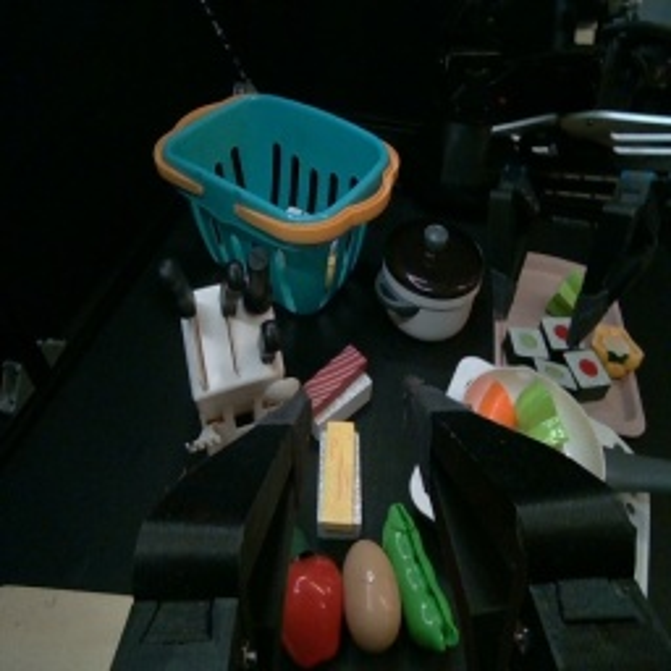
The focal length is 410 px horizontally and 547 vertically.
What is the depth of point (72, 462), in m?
0.398
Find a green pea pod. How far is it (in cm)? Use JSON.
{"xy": [412, 580], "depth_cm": 30.7}
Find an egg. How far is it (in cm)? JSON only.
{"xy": [373, 596], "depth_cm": 29.2}
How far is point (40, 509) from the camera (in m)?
0.371
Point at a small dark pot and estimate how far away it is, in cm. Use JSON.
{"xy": [433, 307], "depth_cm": 46.9}
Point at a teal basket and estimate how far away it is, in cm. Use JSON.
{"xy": [276, 171], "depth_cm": 62.4}
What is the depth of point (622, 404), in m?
0.460
